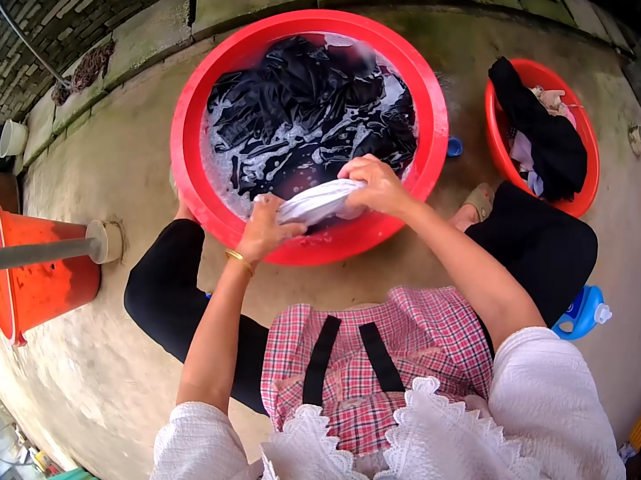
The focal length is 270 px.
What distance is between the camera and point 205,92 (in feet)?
2.092

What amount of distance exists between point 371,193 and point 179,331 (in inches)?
14.91

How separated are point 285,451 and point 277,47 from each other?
90.8 centimetres

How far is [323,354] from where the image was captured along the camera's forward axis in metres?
0.456

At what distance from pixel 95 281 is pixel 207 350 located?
3.173 feet

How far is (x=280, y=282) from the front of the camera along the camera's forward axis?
0.796 meters

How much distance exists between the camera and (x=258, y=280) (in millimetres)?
805

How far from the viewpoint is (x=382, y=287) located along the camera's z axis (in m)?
0.757

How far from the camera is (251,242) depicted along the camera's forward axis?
1.314 feet

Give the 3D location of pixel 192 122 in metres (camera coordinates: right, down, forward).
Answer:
(-0.352, -0.317, 0.635)

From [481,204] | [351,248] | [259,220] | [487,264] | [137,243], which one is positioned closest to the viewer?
[487,264]

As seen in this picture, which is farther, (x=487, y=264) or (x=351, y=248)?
(x=351, y=248)

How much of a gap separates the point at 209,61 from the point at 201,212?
447 mm

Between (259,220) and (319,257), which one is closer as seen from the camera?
(259,220)

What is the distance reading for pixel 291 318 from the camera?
1.561 feet

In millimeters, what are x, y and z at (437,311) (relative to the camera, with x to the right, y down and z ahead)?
(204, 127, 438)

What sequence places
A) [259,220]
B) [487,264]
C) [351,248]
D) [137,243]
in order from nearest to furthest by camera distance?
[487,264]
[259,220]
[351,248]
[137,243]

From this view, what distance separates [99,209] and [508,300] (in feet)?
4.301

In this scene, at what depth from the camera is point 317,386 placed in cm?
37.9

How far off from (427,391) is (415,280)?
1.724 feet

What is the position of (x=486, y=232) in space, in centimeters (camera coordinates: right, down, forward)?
(38.3, -1.5, 54.6)

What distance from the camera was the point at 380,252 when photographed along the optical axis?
2.453 ft

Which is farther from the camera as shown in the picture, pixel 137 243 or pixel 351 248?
pixel 137 243
